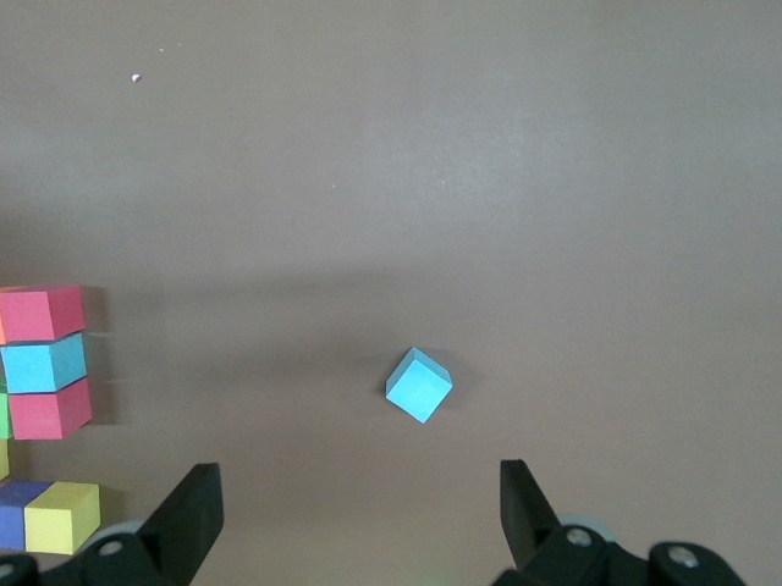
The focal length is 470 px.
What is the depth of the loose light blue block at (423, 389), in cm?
57.9
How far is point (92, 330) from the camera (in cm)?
62.5
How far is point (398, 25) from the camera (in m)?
0.561
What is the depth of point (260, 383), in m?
0.635
